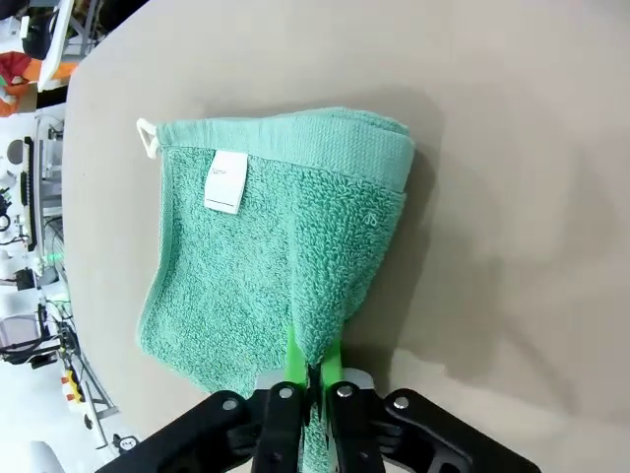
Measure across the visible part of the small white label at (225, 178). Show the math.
Actual size ≈ 2.9 cm
Edge pixels: (219, 210), (231, 152)
Size in pixels = sqrt((231 - 219)^2 + (210 - 152)^2) = 59 px
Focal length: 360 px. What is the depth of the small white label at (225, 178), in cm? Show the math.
Depth = focal length * actual size / size in pixels = 360 * 2.9 / 59 = 17.7 cm
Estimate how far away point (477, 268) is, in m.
0.123
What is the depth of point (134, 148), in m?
0.310
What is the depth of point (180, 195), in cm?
20.1
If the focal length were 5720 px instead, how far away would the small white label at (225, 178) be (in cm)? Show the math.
Depth = focal length * actual size / size in pixels = 5720 * 2.9 / 59 = 281.2 cm
